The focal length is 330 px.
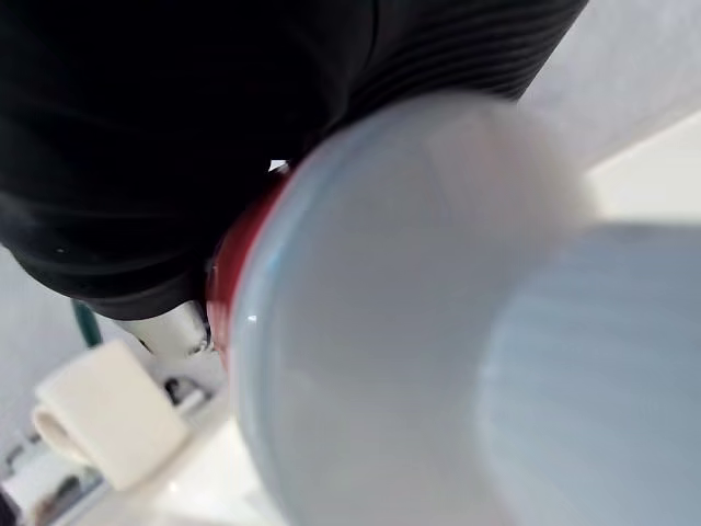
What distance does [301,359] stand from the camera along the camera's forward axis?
4.6 centimetres

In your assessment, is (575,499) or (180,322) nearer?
(575,499)

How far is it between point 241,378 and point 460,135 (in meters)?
0.051

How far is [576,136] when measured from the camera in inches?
13.04

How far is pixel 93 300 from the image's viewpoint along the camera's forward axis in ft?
0.240

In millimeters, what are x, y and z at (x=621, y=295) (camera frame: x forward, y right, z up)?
(48, 41, -3)

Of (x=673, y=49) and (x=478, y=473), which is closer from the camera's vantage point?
(x=478, y=473)

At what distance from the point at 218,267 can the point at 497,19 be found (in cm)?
6.2

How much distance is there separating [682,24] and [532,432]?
0.411 metres

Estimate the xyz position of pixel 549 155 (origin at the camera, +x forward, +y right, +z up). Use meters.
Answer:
(0.063, 0.039, 0.023)

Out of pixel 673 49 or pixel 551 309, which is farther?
pixel 673 49

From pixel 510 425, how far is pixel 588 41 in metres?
0.403

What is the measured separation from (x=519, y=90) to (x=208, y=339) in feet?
0.319

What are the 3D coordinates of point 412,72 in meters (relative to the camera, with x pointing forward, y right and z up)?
(0.055, 0.012, 0.033)

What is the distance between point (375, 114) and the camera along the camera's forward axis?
0.055 m

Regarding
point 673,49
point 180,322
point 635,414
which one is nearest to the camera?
point 635,414

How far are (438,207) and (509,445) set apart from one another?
0.037 meters

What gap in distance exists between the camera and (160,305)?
7.9 centimetres

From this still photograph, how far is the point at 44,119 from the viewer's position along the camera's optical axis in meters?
0.042

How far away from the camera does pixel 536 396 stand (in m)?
0.048

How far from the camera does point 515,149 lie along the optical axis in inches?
2.31

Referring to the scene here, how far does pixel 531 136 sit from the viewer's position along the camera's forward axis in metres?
0.061

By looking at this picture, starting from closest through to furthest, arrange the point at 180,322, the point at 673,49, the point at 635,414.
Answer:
the point at 635,414, the point at 180,322, the point at 673,49
